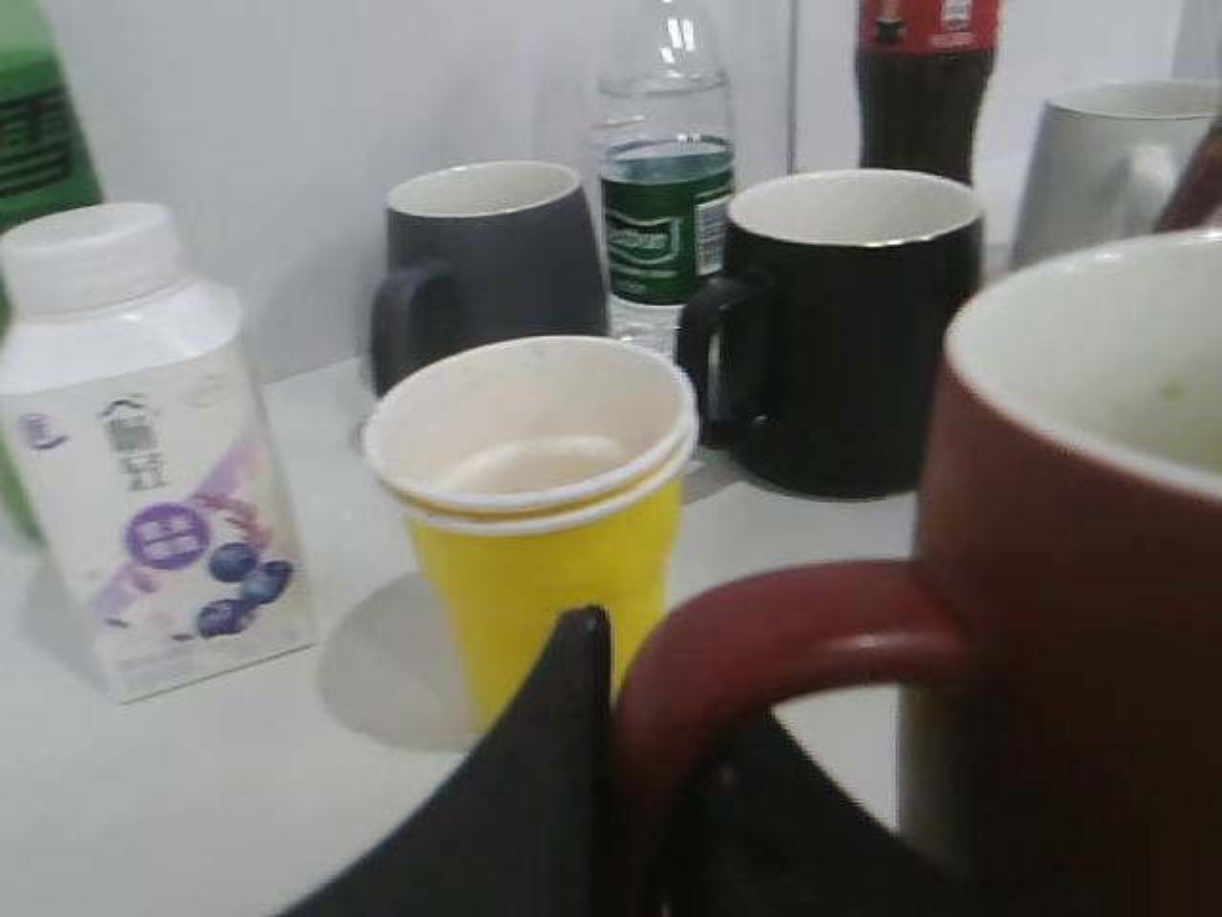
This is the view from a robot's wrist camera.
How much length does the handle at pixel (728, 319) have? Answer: ~5.1 centimetres.
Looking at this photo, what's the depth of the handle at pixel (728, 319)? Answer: ~29.9 centimetres.
